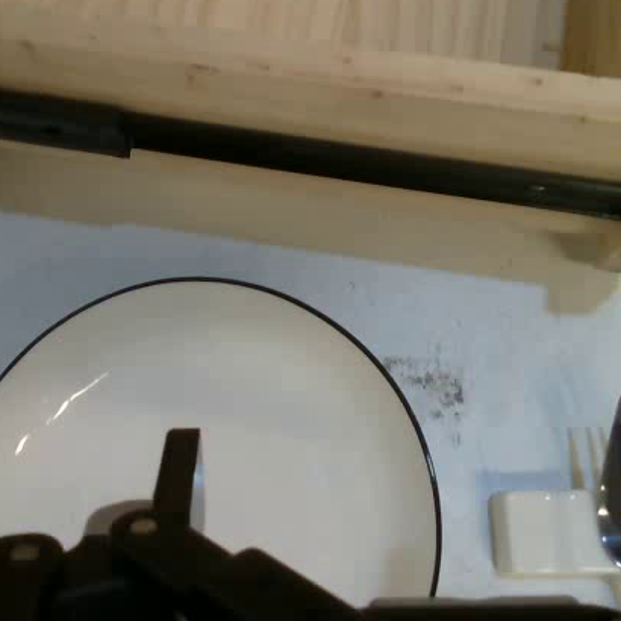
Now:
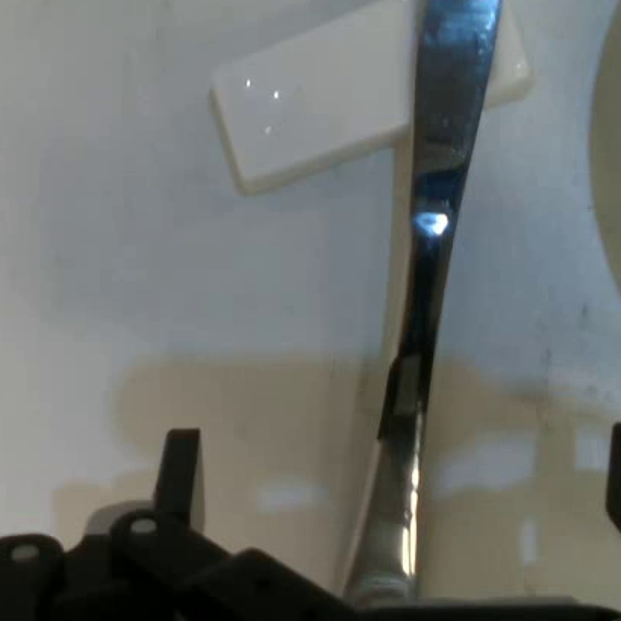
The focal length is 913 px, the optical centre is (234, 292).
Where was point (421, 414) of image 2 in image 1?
out of view
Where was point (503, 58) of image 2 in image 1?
out of view
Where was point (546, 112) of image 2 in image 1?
out of view
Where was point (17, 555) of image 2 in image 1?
on the gripper
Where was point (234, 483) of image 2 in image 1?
out of view
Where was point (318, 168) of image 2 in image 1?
out of view
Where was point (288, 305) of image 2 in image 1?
out of view
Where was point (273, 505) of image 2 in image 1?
out of view
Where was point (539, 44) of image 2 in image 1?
out of view
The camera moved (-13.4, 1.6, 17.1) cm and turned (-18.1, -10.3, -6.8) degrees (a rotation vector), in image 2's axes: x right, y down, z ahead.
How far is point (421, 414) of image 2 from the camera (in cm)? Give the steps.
Same point in image 1: out of view, so can't triangulate
Estimated depth ≈ 22.8 cm
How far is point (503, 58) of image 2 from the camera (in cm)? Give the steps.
Same point in image 1: out of view, so can't triangulate
Estimated depth ≈ 21.5 cm
